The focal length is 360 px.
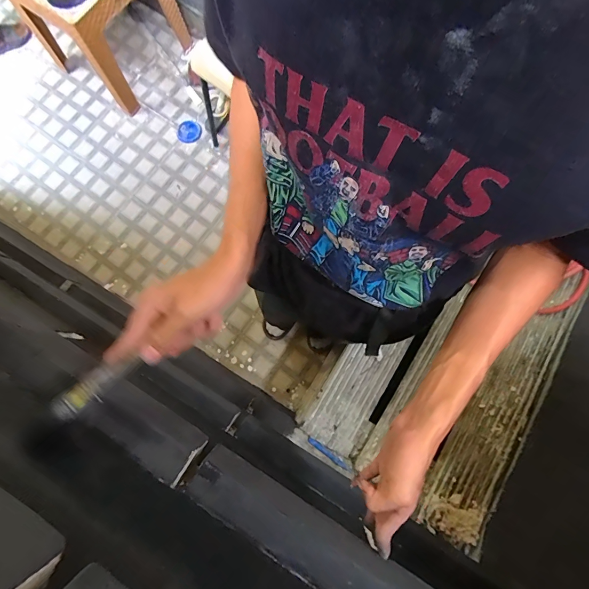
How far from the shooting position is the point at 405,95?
0.642ft

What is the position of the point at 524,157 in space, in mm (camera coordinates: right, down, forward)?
(122, -73, 190)

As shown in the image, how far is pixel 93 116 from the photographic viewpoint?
5.799 feet

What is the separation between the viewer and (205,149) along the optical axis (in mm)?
1671

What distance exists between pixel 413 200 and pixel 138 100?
192.0cm

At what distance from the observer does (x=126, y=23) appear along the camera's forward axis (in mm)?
1816

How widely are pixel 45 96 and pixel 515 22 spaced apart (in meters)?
2.243

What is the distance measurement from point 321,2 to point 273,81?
6.5 centimetres

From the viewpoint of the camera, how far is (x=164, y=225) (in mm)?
1575

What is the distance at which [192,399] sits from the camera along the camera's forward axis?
72.8cm

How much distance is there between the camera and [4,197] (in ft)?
5.233

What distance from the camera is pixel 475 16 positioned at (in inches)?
6.00

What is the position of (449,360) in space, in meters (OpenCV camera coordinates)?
(0.166, 0.071, 0.384)

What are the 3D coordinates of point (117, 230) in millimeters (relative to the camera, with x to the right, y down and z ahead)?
(-780, -283, 1575)

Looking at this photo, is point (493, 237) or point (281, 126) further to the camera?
point (281, 126)

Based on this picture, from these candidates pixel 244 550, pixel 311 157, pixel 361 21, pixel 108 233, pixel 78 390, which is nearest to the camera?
pixel 361 21

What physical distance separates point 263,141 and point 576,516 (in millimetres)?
749

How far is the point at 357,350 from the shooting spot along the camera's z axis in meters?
0.932

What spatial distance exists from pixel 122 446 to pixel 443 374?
1.140 ft

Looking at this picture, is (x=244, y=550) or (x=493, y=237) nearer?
(x=493, y=237)

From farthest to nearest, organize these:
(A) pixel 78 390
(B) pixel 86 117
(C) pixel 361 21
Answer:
(B) pixel 86 117 > (A) pixel 78 390 > (C) pixel 361 21

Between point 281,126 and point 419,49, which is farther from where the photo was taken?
point 281,126

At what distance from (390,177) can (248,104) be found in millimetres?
226
